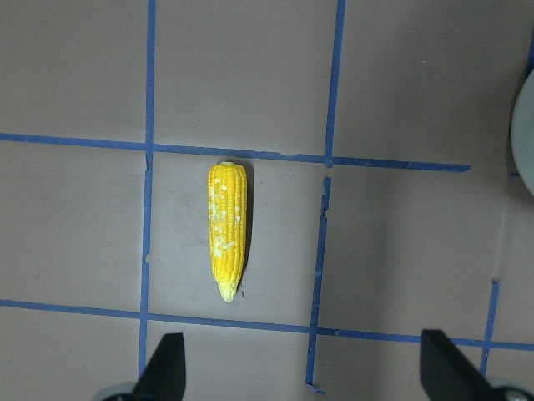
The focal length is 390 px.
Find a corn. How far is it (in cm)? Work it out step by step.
Location: (227, 179)
Opposite edges: (227, 162), (227, 302)
Apparent size = 302 - 162 = 140 px
Physical size ≈ 18.4 cm
Depth = focal length × physical size / apparent size = 390 × 18.4 / 140 = 51.3 cm
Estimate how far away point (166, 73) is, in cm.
50.5
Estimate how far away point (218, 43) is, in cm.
49.7
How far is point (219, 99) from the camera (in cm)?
50.7
